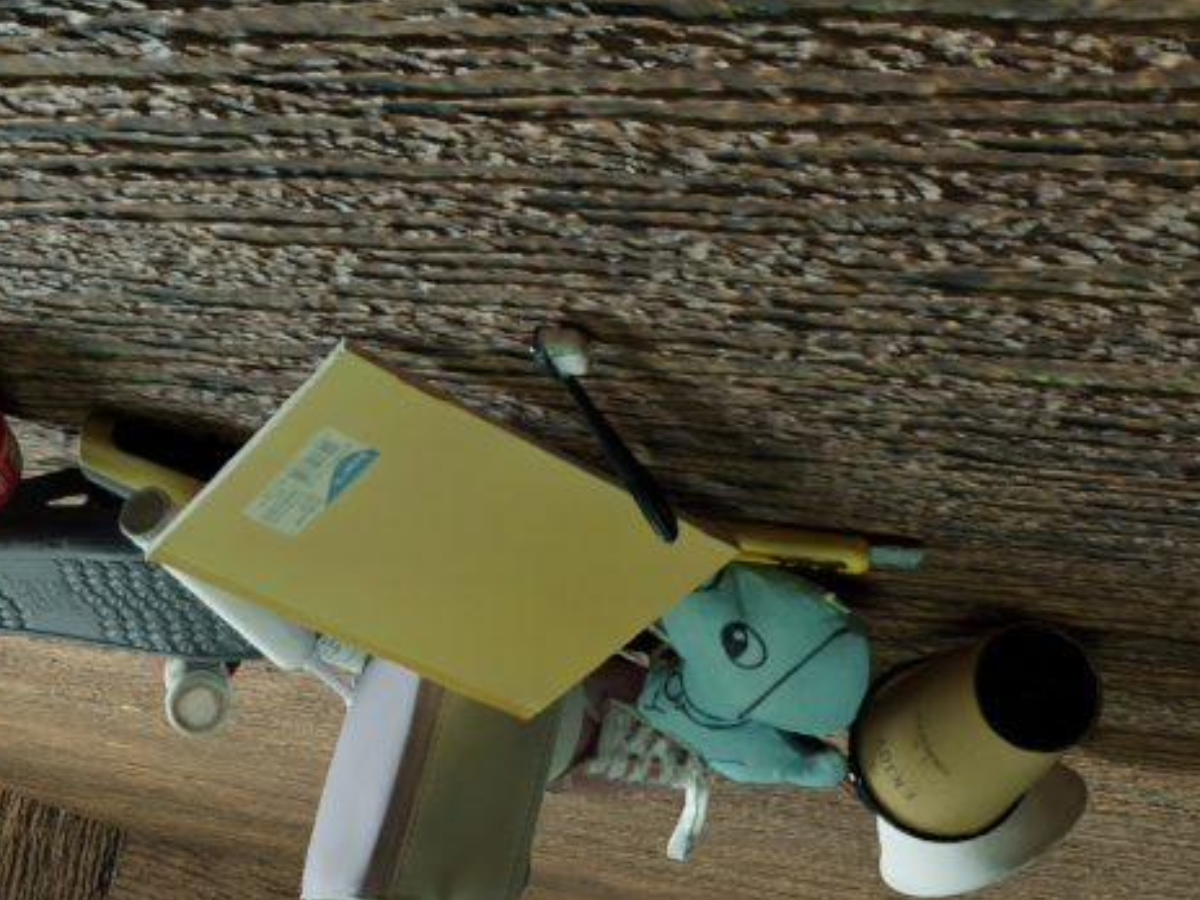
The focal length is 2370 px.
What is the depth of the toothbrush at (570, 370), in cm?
89.3
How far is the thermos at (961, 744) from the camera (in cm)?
110.4
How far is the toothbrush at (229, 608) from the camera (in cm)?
115.0
